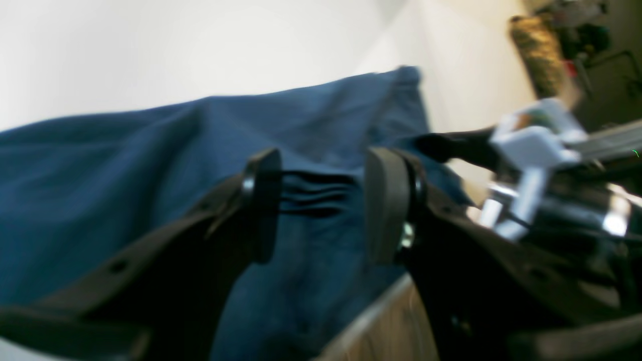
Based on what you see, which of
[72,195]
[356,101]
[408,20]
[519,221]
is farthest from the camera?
[408,20]

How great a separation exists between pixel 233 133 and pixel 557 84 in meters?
0.89

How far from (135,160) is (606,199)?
1.044ft

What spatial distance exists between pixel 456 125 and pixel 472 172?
0.07m

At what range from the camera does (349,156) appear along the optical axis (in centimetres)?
25.2

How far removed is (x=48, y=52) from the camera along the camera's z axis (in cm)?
15.5

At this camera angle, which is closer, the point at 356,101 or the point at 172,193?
the point at 172,193

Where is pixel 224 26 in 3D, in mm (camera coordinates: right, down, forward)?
(-84, -130, 224)

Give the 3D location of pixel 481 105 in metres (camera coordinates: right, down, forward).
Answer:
(0.275, -0.139, 0.480)

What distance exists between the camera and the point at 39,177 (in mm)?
134

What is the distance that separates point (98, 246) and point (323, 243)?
146 millimetres

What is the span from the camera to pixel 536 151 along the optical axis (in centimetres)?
17.6

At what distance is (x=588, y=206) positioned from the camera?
19.8cm

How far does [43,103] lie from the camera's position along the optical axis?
0.15 m

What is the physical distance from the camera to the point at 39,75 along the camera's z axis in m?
0.15

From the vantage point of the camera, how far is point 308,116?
0.24m

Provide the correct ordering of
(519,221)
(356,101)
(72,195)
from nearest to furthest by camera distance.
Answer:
(72,195) → (519,221) → (356,101)

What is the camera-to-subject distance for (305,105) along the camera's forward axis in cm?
23.9

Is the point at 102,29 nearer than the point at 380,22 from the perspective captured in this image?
Yes

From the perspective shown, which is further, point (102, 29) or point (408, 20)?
point (408, 20)

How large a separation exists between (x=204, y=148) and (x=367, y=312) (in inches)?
7.27

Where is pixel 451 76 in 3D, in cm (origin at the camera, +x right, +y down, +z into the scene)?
(19.9, -17.0, 43.4)

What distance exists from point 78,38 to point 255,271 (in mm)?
183
